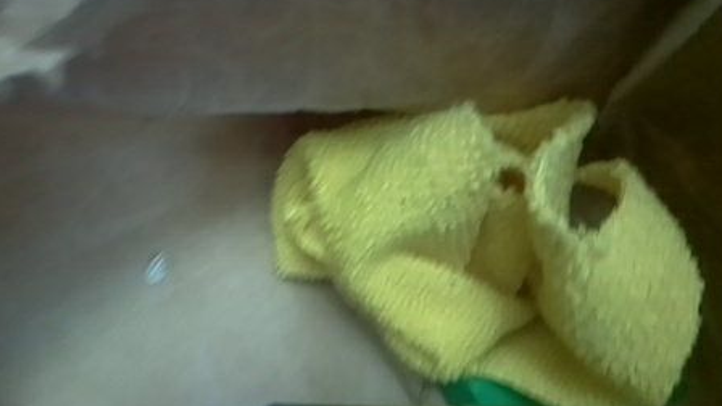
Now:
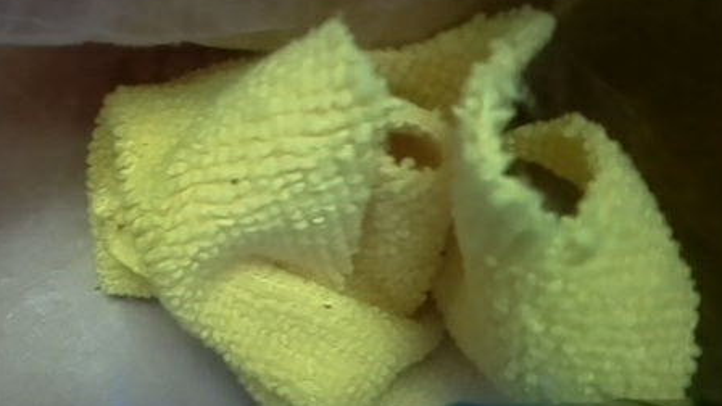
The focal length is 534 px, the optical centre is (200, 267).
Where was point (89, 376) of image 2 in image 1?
[269, 334]
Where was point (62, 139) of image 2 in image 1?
[252, 164]
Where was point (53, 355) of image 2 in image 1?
[244, 318]
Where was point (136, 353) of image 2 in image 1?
[302, 319]
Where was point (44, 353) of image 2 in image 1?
[237, 316]
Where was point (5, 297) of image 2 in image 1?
[209, 276]
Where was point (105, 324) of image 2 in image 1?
[280, 297]
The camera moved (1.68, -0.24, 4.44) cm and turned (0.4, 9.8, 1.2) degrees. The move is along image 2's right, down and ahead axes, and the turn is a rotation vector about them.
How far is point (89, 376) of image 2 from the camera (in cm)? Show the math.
Match in image 1: (269, 334)
Lens distortion: small
Without the rotation = (269, 334) rotated by (-0.4, -9.8, -1.2) degrees = (179, 337)
Parallax in x = 179 - 89 = 90 px
Pixels from centre = 179 - 200 = -21 px
Depth = (focal length * move right - pixels from centre * move ahead) / parallax = (534 * 1.68 - (-21) * 4.44) / 90 = (897.12 - (-93.24)) / 90 = 990.36 / 90 = 11.0 cm
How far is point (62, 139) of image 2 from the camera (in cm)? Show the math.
Match in image 1: (252, 164)
Lens distortion: small
Without the rotation = (252, 164) rotated by (-0.4, -9.8, -1.2) degrees = (158, 168)
Parallax in x = 158 - 62 = 96 px
Pixels from centre = 158 - 200 = -42 px
Depth = (focal length * move right - pixels from centre * move ahead) / parallax = (534 * 1.68 - (-42) * 4.44) / 96 = (897.12 - (-186.48)) / 96 = 1083.6 / 96 = 11.3 cm
